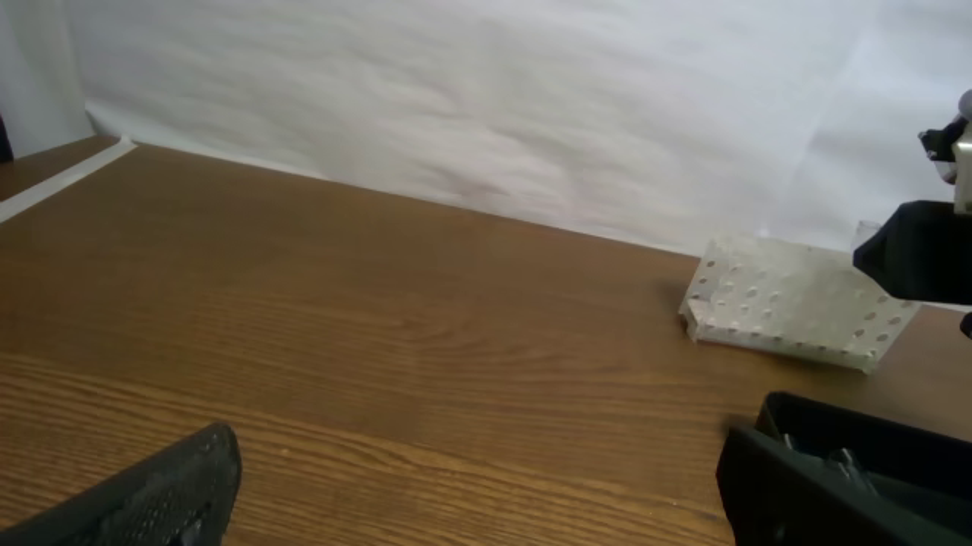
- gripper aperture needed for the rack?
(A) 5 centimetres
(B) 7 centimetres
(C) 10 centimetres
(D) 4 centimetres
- (C) 10 centimetres
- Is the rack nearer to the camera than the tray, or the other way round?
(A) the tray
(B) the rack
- (A) the tray
